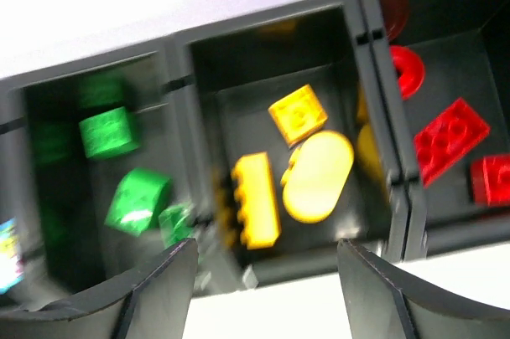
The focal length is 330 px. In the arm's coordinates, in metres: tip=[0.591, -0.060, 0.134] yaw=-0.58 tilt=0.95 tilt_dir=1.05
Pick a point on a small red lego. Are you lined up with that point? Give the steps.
Small red lego: at (457, 130)
Going straight down, the gripper lands at: (282, 238)
Gap right in the picture: about 0.132 m
Gap up in the picture: about 0.079 m
Picture right, in the arm's axes = (cos(yaw), sin(yaw)) = (cos(-0.58), sin(-0.58)) = (0.836, -0.548)
Picture up, in the arm's axes = (-sin(yaw), cos(yaw)) = (0.548, 0.836)
Move = gap right * picture right + gap up * picture up = 0.132 * (0.836, -0.548) + 0.079 * (0.548, 0.836) = (0.154, -0.006) m
Target = tip + move = (0.591, -0.060) + (0.154, -0.006) = (0.745, -0.066) m
Distance to move = sqrt(0.154^2 + (-0.006)^2) = 0.154 m
Lined up (within 0.02 m)? 0.154 >= 0.02, so no
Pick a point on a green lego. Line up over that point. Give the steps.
Green lego: at (143, 192)
Going straight down, the gripper lands at: (282, 238)
Gap right in the picture: about -0.109 m
Gap up in the picture: about 0.037 m
Picture right, in the arm's axes = (cos(yaw), sin(yaw)) = (cos(-0.58), sin(-0.58)) = (0.836, -0.548)
Picture up, in the arm's axes = (-sin(yaw), cos(yaw)) = (0.548, 0.836)
Move = gap right * picture right + gap up * picture up = -0.109 * (0.836, -0.548) + 0.037 * (0.548, 0.836) = (-0.071, 0.091) m
Target = tip + move = (0.591, -0.060) + (-0.071, 0.091) = (0.520, 0.031) m
Distance to move = sqrt((-0.071)^2 + 0.091^2) = 0.115 m
Lined up to begin with (within 0.02 m)? 0.115 >= 0.02, so no
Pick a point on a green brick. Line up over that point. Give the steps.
Green brick: at (106, 133)
Going straight down, the gripper lands at: (282, 238)
Gap right in the picture: about -0.142 m
Gap up in the picture: about 0.087 m
Picture right, in the arm's axes = (cos(yaw), sin(yaw)) = (cos(-0.58), sin(-0.58)) = (0.836, -0.548)
Picture up, in the arm's axes = (-sin(yaw), cos(yaw)) = (0.548, 0.836)
Move = gap right * picture right + gap up * picture up = -0.142 * (0.836, -0.548) + 0.087 * (0.548, 0.836) = (-0.071, 0.151) m
Target = tip + move = (0.591, -0.060) + (-0.071, 0.151) = (0.520, 0.091) m
Distance to move = sqrt((-0.071)^2 + 0.151^2) = 0.167 m
Lined up to begin with (within 0.02 m)? 0.167 >= 0.02, so no
